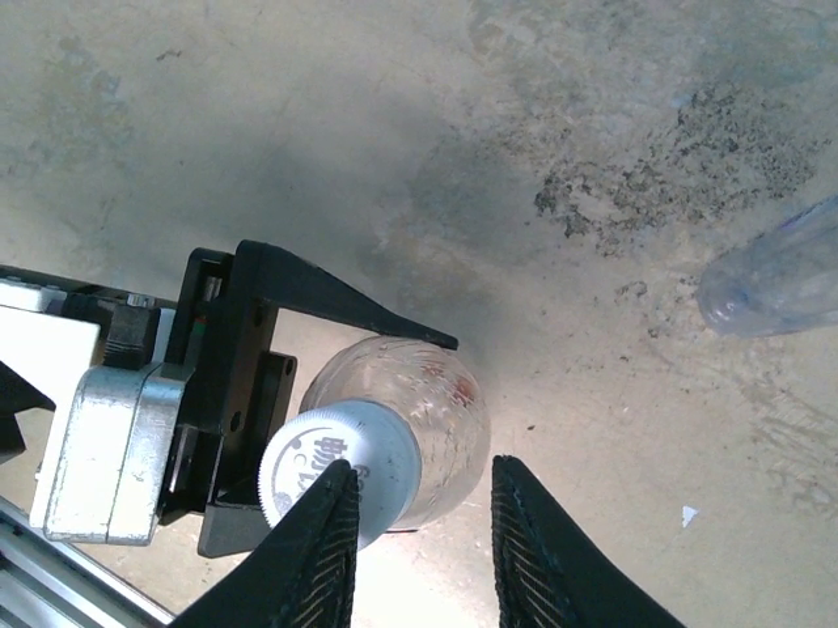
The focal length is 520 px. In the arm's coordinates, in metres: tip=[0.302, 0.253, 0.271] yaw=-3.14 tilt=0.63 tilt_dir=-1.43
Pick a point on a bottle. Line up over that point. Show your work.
Bottle: pixel (773, 287)
Where the gripper would land: (432, 475)
Error right in the picture ≈ 0.153 m
Error up in the picture ≈ 0.065 m
Picture right, in the arm's axes = (cos(yaw), sin(yaw)) = (cos(-3.14), sin(-3.14)) = (-1.000, -0.002)
Picture up, in the arm's axes = (-sin(yaw), cos(yaw)) = (0.002, -1.000)
Move = error right × picture right + error up × picture up = 0.153 × (-1.000, -0.002) + 0.065 × (0.002, -1.000) = (-0.153, -0.065) m
Target = tip + move = (0.302, 0.253) + (-0.153, -0.065) = (0.149, 0.188) m
Length of the move = √((-0.153)² + (-0.065)²) = 0.166 m
Lined up before the move (within 0.02 m)? 0.166 ≥ 0.02, so no
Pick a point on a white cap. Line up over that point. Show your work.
White cap: pixel (362, 432)
Where the gripper would land: (432, 475)
Error right in the picture ≈ -0.014 m
Error up in the picture ≈ 0.010 m
Picture right, in the arm's axes = (cos(yaw), sin(yaw)) = (cos(-3.14), sin(-3.14)) = (-1.000, -0.002)
Picture up, in the arm's axes = (-sin(yaw), cos(yaw)) = (0.002, -1.000)
Move = error right × picture right + error up × picture up = -0.014 × (-1.000, -0.002) + 0.010 × (0.002, -1.000) = (0.014, -0.010) m
Target = tip + move = (0.302, 0.253) + (0.014, -0.010) = (0.316, 0.243) m
Length of the move = √(0.014² + (-0.010)²) = 0.017 m
Lined up before the move (within 0.02 m)? 0.017 < 0.02, so yes
